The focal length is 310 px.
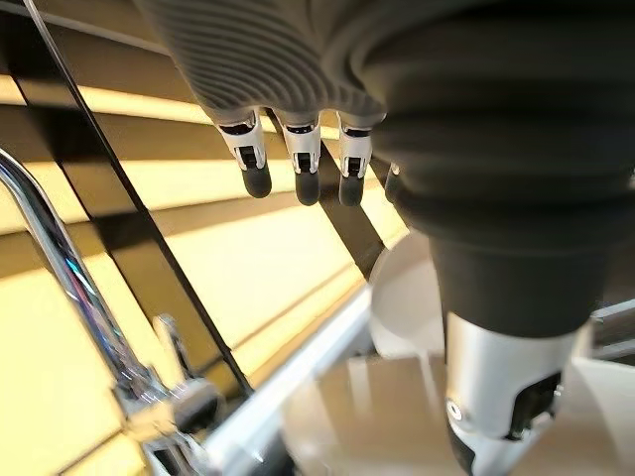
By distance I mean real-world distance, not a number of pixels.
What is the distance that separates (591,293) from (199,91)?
106 millimetres

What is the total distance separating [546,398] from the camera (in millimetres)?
82

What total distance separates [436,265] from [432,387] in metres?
0.089

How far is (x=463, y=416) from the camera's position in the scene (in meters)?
0.094

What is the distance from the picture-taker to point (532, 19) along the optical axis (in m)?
0.041

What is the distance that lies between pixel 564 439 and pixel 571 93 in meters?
0.146

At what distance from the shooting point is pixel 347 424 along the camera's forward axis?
0.156 metres

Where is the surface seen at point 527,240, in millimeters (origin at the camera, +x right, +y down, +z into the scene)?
(38, -3, 58)

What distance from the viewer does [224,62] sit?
71mm

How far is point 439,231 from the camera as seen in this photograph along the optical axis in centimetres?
6.6

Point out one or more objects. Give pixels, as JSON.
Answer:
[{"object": "plate", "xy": [402, 308]}]

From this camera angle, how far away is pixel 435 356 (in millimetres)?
147

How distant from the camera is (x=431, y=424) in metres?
0.139

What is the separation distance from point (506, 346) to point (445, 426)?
0.259ft

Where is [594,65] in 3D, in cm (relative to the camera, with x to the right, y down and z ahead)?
(3.8, -2.7, 4.3)

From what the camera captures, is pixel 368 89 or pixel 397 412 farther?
pixel 397 412

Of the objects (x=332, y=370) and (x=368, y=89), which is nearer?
(x=368, y=89)

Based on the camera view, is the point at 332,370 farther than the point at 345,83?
Yes
